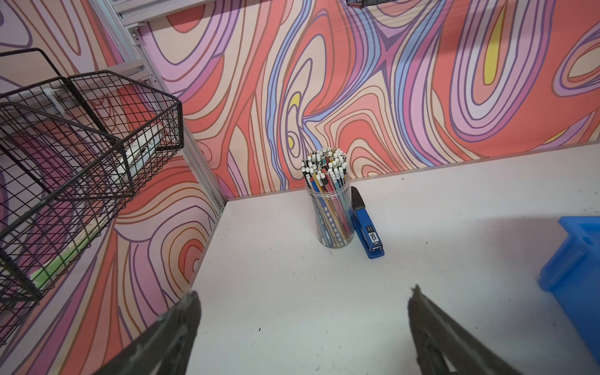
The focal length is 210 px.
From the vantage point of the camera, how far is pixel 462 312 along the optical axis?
32.3cm

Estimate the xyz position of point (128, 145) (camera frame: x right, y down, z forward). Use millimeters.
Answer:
(-187, -39, 227)

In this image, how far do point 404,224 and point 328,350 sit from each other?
0.279 meters

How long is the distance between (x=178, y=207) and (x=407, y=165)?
62.4 centimetres

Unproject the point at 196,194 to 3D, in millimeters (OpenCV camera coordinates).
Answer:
(-293, 27, 584)

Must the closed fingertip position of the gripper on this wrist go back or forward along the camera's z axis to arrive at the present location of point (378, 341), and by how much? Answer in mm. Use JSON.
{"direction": "forward", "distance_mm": 224}

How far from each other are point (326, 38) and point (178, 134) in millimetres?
349

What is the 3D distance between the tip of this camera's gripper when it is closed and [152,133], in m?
0.281

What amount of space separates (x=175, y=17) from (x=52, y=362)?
0.552 metres

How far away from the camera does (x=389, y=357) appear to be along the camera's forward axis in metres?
0.302

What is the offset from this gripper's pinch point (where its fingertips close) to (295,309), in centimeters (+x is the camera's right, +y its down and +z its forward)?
(-1.1, 16.1, 28.3)

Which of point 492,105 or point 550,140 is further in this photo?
point 550,140

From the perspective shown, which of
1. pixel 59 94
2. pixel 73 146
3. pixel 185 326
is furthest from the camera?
pixel 73 146

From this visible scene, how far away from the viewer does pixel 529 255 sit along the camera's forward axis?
36.2cm

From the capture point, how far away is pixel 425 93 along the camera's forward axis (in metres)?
0.501

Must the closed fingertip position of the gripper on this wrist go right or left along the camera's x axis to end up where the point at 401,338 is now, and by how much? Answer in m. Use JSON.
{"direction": "right", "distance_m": 0.151}

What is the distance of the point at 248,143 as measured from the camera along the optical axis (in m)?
0.582

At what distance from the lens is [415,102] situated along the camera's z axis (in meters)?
0.512

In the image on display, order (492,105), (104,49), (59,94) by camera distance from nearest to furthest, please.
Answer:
1. (59,94)
2. (104,49)
3. (492,105)

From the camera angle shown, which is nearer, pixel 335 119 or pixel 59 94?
pixel 59 94

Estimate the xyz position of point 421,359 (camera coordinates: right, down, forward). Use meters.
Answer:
(0.047, 0.065, 0.083)

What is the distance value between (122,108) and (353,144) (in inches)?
20.35

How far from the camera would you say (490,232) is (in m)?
0.408

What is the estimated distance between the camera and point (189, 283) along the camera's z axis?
50.7 centimetres

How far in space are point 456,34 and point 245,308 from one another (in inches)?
26.34

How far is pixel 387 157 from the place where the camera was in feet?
1.963
